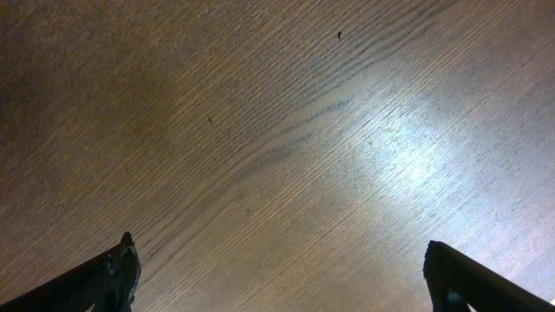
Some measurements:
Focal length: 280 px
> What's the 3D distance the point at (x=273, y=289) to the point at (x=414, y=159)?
About 15.2 centimetres, straight-line.
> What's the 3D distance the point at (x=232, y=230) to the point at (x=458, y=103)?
About 19.3 centimetres, straight-line.
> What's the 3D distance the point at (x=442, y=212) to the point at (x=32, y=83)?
About 30.3 centimetres, straight-line.
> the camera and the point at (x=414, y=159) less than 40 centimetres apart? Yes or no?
yes
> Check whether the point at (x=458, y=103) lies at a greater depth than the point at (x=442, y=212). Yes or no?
no
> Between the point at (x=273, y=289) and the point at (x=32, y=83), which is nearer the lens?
That would be the point at (x=32, y=83).
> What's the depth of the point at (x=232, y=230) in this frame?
20.0 centimetres from the camera.
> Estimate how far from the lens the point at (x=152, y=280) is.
19.7 centimetres from the camera.
